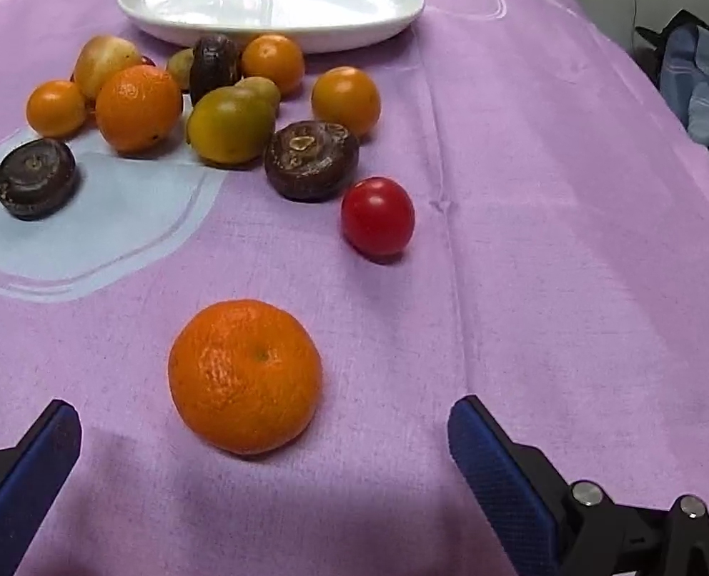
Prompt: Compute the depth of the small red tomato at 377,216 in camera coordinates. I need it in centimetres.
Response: Estimated at 16.3 centimetres.

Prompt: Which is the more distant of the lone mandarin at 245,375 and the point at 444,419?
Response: The point at 444,419 is deeper.

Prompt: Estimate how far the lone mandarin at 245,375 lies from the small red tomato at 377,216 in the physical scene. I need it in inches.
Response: 3.2 inches or so.

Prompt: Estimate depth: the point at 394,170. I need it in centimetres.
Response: The depth is 20.7 centimetres.

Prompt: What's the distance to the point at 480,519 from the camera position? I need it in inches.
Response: I'd say 4.7 inches.

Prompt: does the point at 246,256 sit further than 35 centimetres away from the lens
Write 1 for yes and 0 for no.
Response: 0

